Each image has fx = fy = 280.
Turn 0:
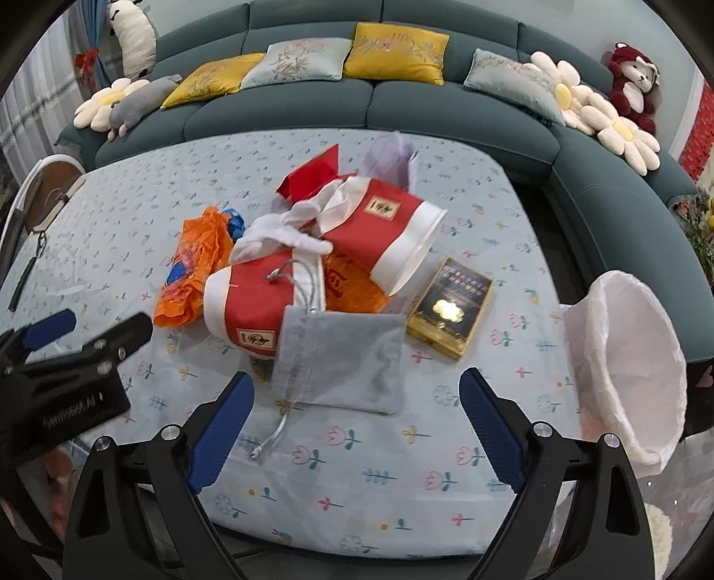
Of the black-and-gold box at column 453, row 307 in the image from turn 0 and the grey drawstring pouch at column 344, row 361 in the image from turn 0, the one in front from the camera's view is the grey drawstring pouch.
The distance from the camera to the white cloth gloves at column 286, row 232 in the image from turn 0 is 20.9 cm.
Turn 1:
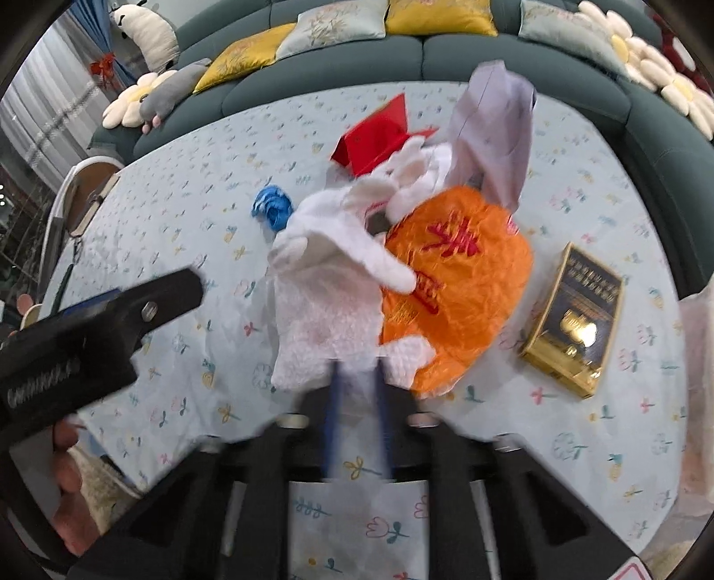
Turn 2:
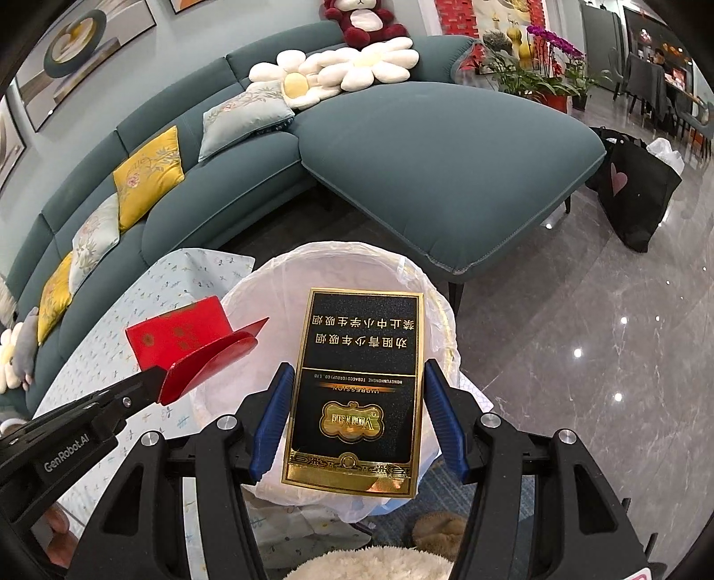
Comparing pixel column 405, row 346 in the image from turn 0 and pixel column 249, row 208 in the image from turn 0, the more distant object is pixel column 249, row 208 in the image from turn 0.
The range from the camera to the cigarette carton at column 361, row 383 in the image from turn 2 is 11.1 cm.
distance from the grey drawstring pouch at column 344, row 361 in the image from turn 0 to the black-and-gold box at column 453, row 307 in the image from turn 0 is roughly 10.6 cm
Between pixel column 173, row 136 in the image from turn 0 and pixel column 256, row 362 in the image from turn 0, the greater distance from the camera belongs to pixel column 173, row 136 in the image from turn 0.
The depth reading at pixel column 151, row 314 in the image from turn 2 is 37.4 cm.
